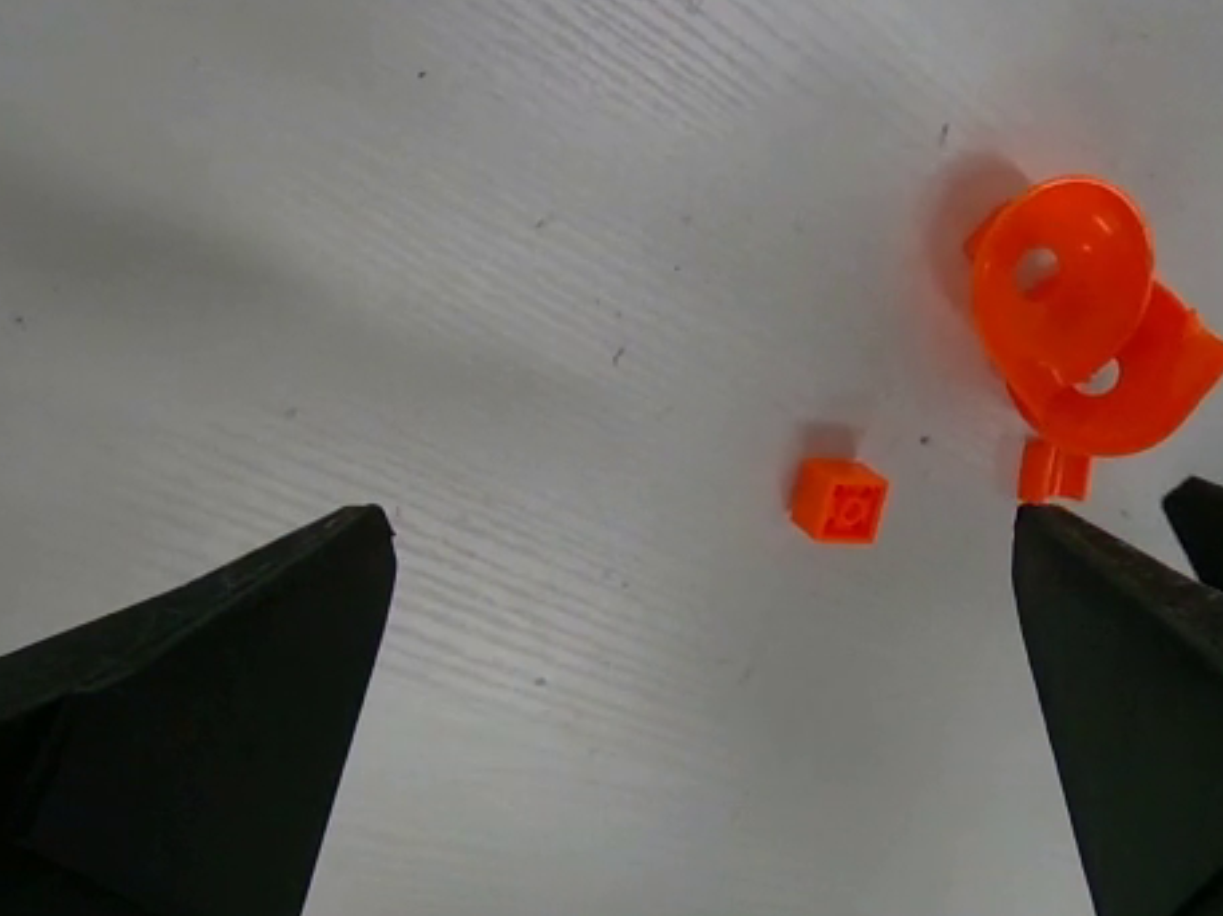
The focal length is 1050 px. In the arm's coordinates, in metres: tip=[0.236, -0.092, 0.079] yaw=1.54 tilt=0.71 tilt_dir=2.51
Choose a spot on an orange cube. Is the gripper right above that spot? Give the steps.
Orange cube: at (836, 499)
Going straight down, the gripper lands at: (549, 393)
Offset right in the picture ≈ 0.062 m
Offset up in the picture ≈ -0.031 m
Picture right, in the arm's axes = (cos(yaw), sin(yaw)) = (cos(1.54), sin(1.54)) = (0.031, 1.000)
Picture up, in the arm's axes = (-sin(yaw), cos(yaw)) = (-1.000, 0.031)
Move = offset right × picture right + offset up × picture up = 0.062 × (0.031, 1.000) + (-0.031) × (-1.000, 0.031) = (0.033, 0.061) m
New position = tip + move = (0.236, -0.092) + (0.033, 0.061) = (0.269, -0.031) m
Distance to move = √(0.033² + 0.061²) = 0.069 m
Lined up (within 0.02 m)? 0.069 ≥ 0.02, so no
